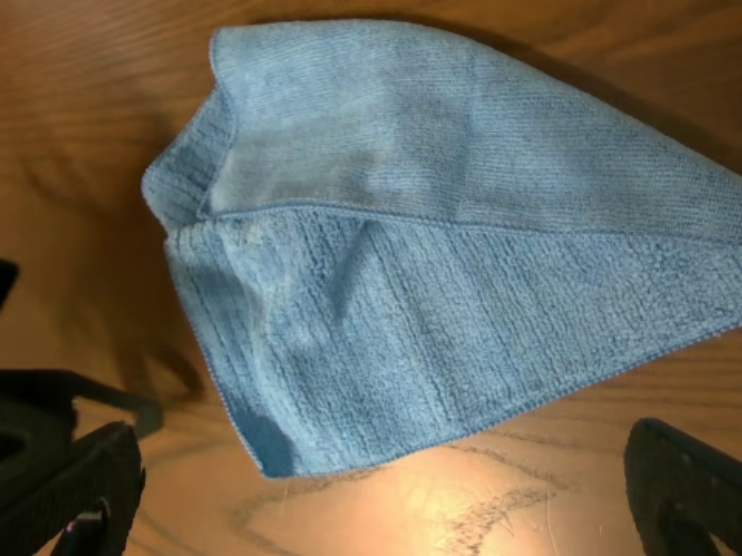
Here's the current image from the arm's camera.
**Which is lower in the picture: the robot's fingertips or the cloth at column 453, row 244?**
The robot's fingertips.

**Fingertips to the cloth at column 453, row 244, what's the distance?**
Around 149 millimeters.

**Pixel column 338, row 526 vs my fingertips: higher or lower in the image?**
Lower.

